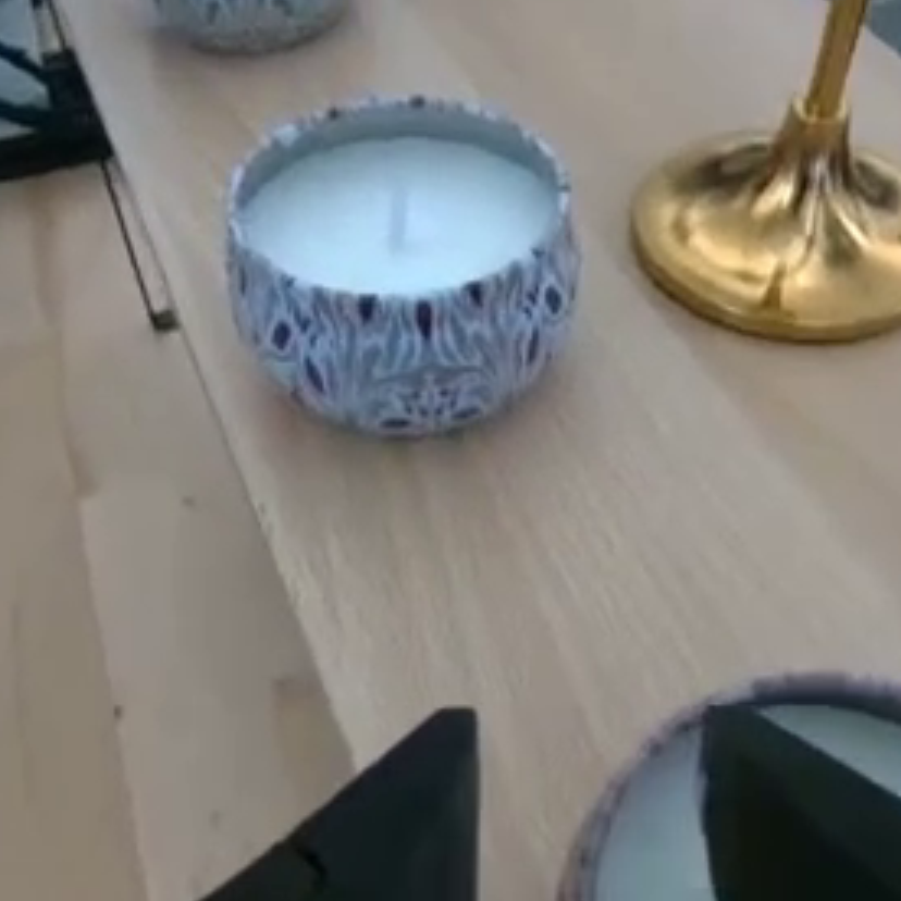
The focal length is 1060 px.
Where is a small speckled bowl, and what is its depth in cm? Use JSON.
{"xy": [403, 363], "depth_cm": 16.9}
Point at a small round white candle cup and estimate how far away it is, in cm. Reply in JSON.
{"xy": [403, 256], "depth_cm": 17.1}
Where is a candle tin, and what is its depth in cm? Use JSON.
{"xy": [236, 24], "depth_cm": 26.2}
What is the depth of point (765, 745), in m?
0.094
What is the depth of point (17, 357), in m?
0.421
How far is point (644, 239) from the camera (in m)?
0.220
